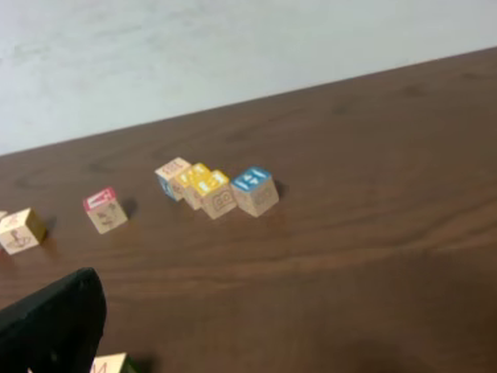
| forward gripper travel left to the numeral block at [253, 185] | 26.0 cm. |
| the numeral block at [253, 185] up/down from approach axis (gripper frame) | 11.9 cm down. |
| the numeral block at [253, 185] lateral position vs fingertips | 4.9 cm to the left. |
